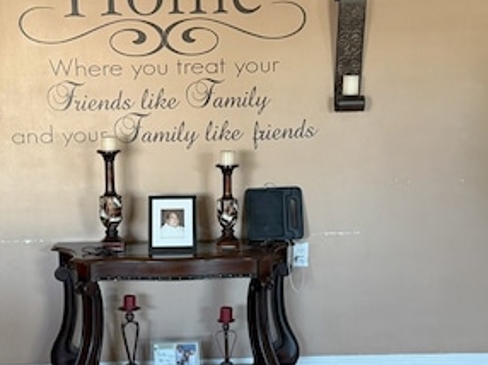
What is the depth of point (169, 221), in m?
3.930
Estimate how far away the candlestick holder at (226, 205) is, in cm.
395.9
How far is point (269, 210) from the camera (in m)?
4.059
